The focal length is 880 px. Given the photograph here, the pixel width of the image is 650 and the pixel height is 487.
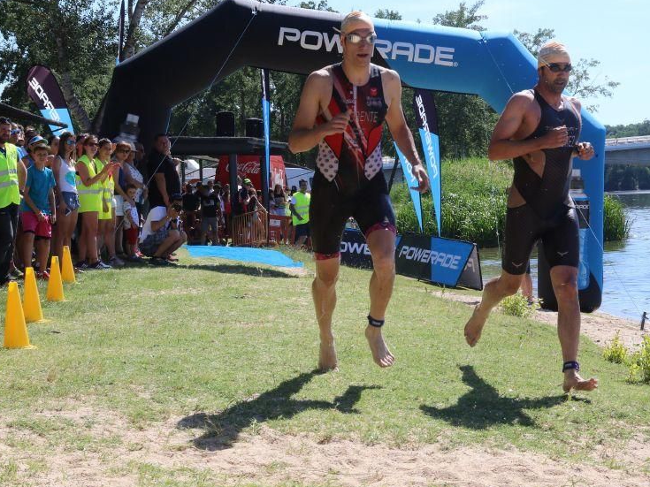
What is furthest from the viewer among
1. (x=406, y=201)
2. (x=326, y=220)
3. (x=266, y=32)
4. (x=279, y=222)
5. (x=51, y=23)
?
(x=406, y=201)

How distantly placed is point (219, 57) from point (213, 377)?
7821mm

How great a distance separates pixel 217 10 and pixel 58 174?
10.9 ft

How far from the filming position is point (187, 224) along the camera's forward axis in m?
22.1

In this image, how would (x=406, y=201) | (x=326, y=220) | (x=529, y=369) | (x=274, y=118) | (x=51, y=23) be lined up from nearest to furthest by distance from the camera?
1. (x=326, y=220)
2. (x=529, y=369)
3. (x=51, y=23)
4. (x=406, y=201)
5. (x=274, y=118)

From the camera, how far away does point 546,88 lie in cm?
595

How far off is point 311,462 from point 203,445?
57 centimetres

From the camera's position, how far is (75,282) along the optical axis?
10.3m

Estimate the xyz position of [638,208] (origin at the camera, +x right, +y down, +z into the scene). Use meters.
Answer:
(23.15, -2.62, 64.38)

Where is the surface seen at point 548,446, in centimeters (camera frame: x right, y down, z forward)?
(119, 108, 465)

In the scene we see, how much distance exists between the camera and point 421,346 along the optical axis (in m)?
7.21

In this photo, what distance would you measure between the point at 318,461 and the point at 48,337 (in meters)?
3.80

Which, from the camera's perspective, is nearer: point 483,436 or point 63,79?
point 483,436

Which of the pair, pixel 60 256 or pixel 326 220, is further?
pixel 60 256

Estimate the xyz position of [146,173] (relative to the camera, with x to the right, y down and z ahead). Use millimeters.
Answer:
(-2730, -1068, 13474)

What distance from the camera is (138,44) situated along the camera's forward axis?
29.8 m

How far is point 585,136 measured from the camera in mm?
11914

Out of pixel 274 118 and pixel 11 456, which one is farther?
pixel 274 118

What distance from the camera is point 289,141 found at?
5458 mm

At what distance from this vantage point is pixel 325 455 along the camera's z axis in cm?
431

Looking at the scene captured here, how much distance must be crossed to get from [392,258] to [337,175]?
63cm

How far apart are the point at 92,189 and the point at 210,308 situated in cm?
376

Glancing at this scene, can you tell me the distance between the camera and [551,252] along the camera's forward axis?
598cm
